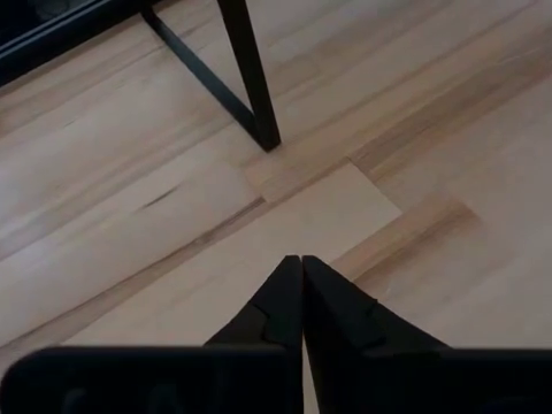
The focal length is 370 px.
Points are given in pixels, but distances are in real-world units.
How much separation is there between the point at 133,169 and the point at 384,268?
162 millimetres

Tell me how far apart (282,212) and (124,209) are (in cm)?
9.5

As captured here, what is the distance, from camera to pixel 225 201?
209mm

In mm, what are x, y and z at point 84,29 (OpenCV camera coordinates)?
(-170, -158, 327)

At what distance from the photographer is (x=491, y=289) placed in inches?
6.28

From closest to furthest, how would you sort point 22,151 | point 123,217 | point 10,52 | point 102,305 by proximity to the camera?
point 102,305 < point 123,217 < point 22,151 < point 10,52

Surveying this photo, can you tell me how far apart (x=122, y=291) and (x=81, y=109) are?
16.0 cm

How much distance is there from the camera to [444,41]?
0.794 feet

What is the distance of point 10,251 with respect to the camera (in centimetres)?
21.9

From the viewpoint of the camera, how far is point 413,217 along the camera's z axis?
183 mm

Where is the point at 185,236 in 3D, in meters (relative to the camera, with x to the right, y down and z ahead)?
(-0.049, 0.016, 0.202)

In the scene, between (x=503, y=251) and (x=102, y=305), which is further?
(x=102, y=305)

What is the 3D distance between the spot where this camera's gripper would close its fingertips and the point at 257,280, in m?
0.076

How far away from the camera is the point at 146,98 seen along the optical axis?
26.9 cm

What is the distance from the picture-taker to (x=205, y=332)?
17.3 cm

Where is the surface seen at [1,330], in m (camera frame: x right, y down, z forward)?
(-0.146, 0.066, 0.192)

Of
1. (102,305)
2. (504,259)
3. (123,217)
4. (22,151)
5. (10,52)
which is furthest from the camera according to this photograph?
(10,52)

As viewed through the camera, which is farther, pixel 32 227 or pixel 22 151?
pixel 22 151

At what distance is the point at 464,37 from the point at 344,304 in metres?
0.237

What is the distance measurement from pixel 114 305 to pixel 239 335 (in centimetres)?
15.2

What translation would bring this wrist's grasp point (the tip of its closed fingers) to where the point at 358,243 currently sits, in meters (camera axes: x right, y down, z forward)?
(0.032, -0.003, 0.072)

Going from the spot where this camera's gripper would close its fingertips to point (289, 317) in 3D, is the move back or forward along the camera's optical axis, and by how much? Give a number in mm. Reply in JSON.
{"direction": "back", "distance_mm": 42}

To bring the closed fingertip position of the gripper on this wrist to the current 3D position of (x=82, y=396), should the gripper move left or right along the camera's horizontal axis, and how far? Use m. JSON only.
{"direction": "left", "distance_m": 0.027}

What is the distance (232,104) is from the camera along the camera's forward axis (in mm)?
249

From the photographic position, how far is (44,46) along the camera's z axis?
32.1 centimetres

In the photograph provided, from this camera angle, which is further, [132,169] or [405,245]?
[132,169]

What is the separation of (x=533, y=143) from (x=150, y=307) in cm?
21.2
